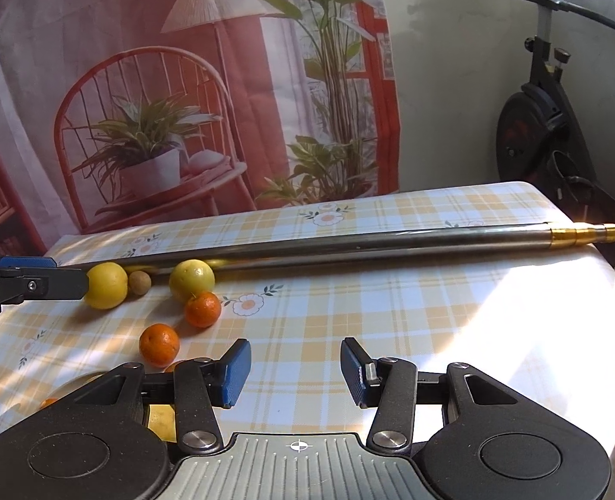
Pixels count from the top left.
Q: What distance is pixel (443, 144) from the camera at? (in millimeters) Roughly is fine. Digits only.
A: 1233
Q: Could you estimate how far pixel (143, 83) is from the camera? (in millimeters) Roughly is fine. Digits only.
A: 543
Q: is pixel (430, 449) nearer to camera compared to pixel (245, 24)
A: yes
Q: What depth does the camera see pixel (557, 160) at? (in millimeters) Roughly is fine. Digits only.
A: 536
